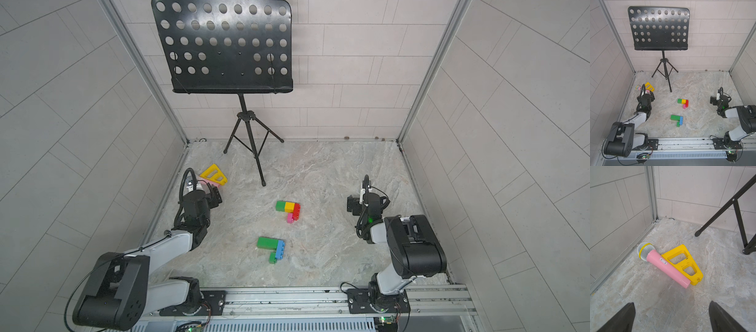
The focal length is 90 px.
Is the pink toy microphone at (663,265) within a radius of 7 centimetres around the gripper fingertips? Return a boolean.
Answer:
false
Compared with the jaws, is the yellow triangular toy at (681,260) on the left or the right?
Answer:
right
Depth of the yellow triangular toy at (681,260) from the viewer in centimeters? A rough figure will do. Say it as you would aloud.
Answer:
twenty-eight centimetres
